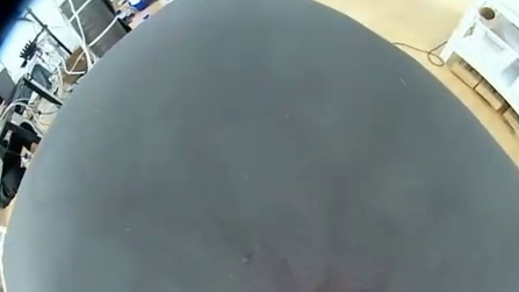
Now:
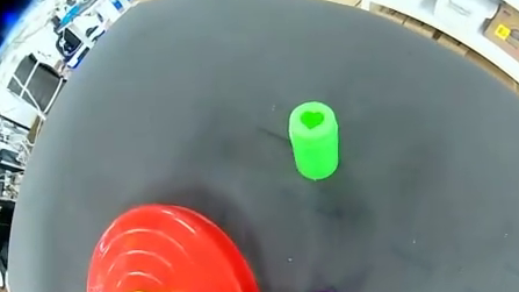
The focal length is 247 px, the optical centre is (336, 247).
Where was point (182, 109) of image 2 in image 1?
[305, 277]
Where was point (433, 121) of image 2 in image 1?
out of view
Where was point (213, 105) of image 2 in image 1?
out of view
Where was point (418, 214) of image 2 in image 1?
out of view
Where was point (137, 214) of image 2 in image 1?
out of view
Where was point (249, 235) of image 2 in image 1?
out of view
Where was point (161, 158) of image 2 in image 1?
out of view
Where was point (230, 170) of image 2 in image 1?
out of view
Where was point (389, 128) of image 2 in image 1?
out of view
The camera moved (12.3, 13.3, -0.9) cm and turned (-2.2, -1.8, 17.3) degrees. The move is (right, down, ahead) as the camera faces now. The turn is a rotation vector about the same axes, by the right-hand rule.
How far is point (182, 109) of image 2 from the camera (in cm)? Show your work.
In image 1: (305, 277)
Lens distortion: too large to triangulate
Depth ≈ 15.5 cm
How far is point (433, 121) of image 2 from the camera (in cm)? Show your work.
In image 1: out of view, so can't triangulate
Depth ≈ 16.0 cm
